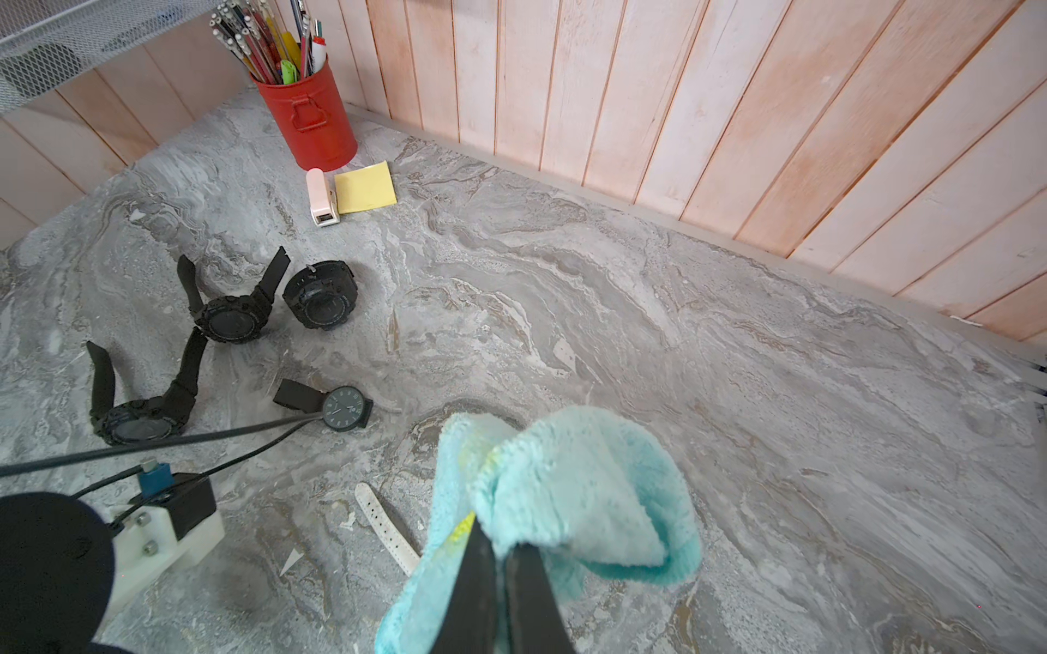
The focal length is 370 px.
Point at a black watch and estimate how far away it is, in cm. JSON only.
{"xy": [343, 405], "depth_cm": 35.4}
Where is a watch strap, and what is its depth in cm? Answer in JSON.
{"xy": [296, 396], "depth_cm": 34.3}
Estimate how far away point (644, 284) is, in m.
0.428
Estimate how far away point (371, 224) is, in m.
0.483
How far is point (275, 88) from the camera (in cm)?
43.7
